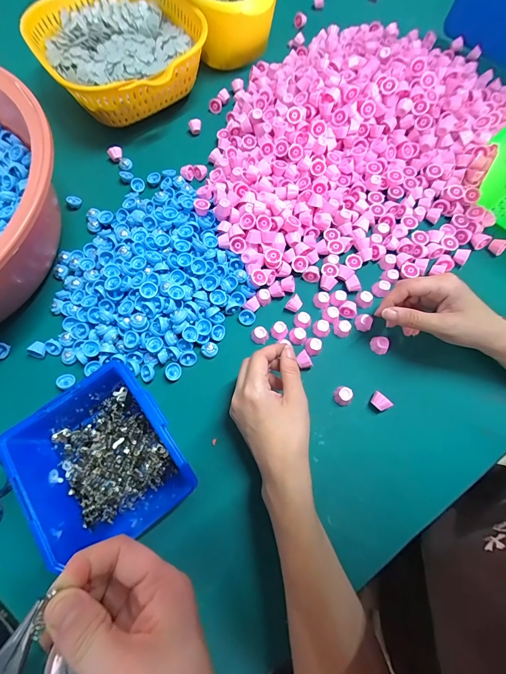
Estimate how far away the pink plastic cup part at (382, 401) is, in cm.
35.2
